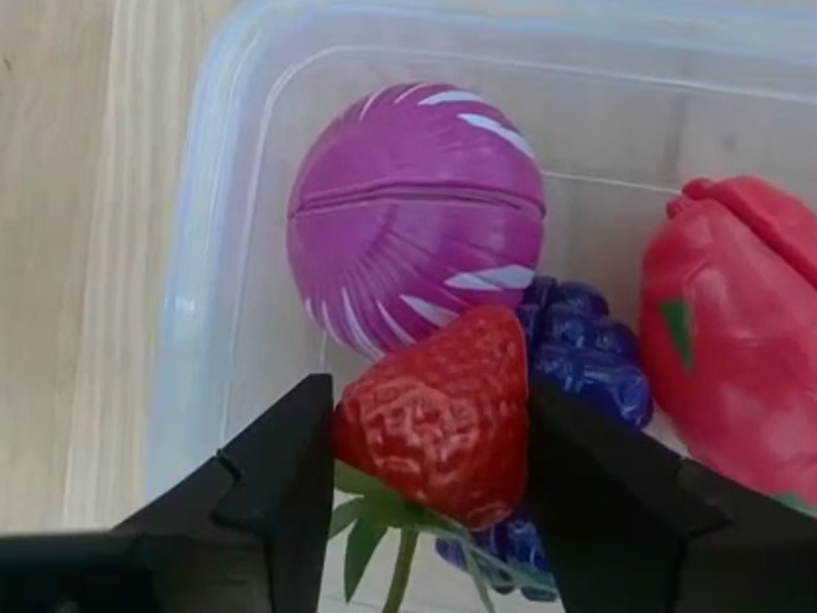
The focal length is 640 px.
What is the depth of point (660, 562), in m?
0.06
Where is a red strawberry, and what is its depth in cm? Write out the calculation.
Position in the image: (433, 423)
Edge pixels: (336, 418), (527, 418)
Span in pixels = 527 − 336 = 191 px
Physical span ≈ 2.8 cm
Depth = focal length × physical span ÷ span in pixels = 640 × 2.8 ÷ 191 = 9.4 cm
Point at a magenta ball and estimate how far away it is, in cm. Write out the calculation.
Position in the image: (415, 228)
Edge pixels: (288, 258), (535, 165)
Span in pixels = √((535 − 288)² + (258 − 165)²) = 264 px
Physical span ≈ 4.9 cm
Depth = focal length × physical span ÷ span in pixels = 640 × 4.9 ÷ 264 = 11.9 cm
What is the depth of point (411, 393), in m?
0.09
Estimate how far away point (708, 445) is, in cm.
12.3
